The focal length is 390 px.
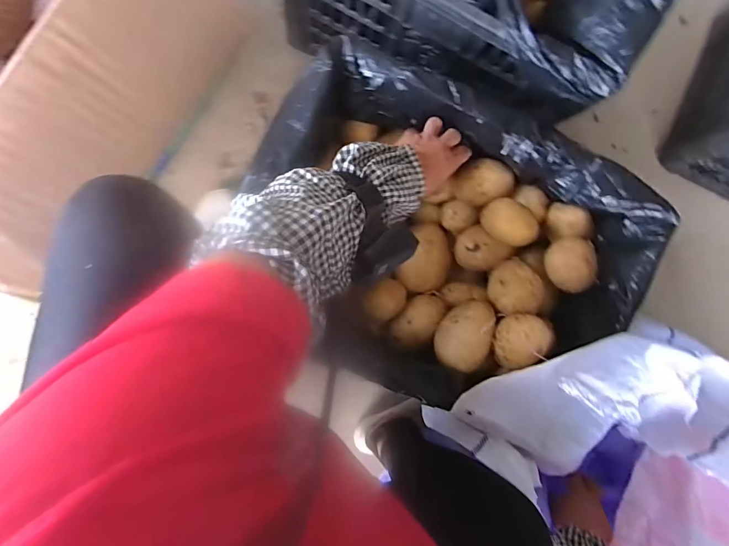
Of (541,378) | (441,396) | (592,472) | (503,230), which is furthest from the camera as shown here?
(592,472)

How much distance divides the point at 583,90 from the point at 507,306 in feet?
0.941

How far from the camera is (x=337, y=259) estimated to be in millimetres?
304

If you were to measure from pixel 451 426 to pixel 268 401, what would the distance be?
366mm

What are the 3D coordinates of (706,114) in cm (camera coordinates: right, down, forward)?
(67.0, -31.0, 76.6)

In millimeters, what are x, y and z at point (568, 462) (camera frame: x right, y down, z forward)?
(257, 239, 493)

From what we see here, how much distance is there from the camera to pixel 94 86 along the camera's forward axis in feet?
1.364

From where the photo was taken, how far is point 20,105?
0.377 metres

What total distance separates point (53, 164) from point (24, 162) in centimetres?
2.4

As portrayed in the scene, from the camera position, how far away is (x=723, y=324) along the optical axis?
0.885 m

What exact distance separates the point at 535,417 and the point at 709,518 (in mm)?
219

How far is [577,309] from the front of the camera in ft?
1.857

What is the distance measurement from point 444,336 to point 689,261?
29.08 inches

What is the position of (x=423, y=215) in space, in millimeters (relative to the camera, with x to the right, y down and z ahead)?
(96, -93, 632)

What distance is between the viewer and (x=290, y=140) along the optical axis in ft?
1.442

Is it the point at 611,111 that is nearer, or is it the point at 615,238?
the point at 615,238

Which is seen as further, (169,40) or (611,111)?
(611,111)

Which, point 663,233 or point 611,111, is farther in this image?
point 611,111

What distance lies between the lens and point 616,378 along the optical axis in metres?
0.425

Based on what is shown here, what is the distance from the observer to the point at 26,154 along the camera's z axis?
1.307 feet

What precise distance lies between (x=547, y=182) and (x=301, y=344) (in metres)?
0.423

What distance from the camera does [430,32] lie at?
0.538 meters

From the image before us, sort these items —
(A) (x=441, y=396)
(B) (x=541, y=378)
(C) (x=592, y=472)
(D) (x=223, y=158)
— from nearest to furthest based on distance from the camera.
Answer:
(B) (x=541, y=378) → (A) (x=441, y=396) → (C) (x=592, y=472) → (D) (x=223, y=158)
